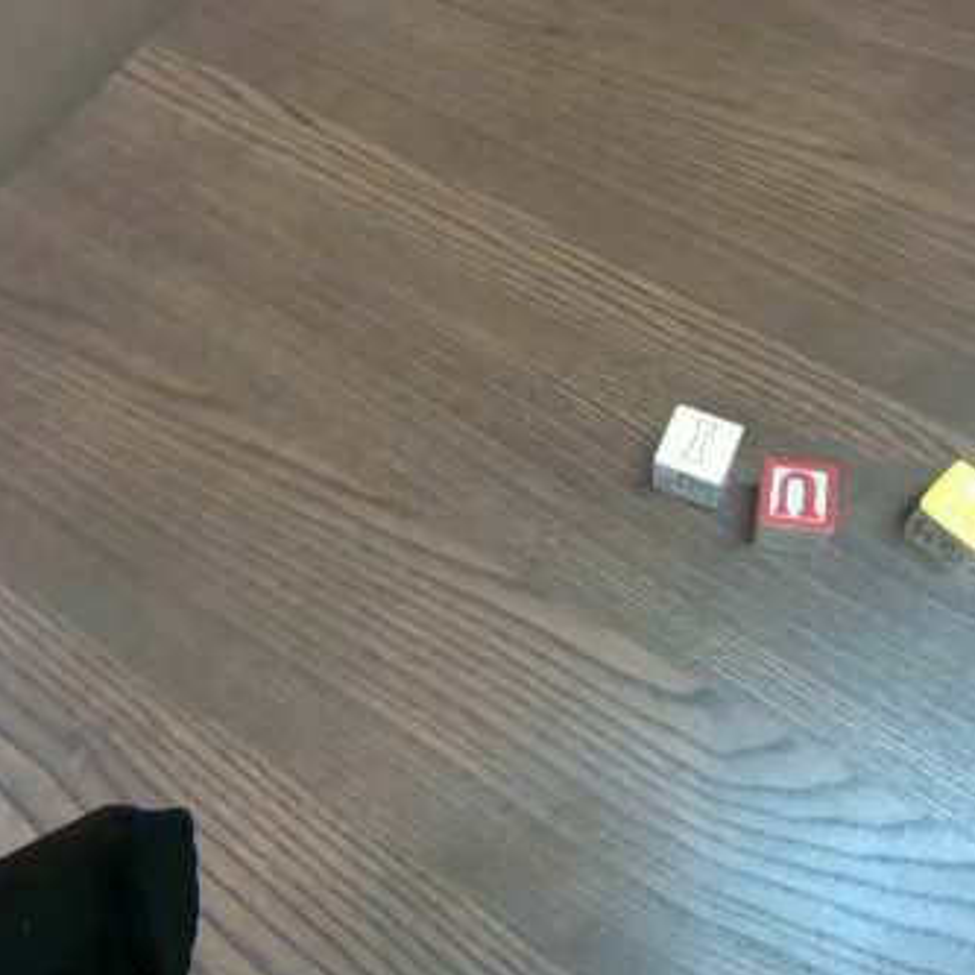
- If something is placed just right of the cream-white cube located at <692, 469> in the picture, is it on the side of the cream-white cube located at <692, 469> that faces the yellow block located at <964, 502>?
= yes
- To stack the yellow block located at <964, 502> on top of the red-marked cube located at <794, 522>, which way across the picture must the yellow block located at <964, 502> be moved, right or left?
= left
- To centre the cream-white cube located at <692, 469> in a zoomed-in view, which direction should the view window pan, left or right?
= right
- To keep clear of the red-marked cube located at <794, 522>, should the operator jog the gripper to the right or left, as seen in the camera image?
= left
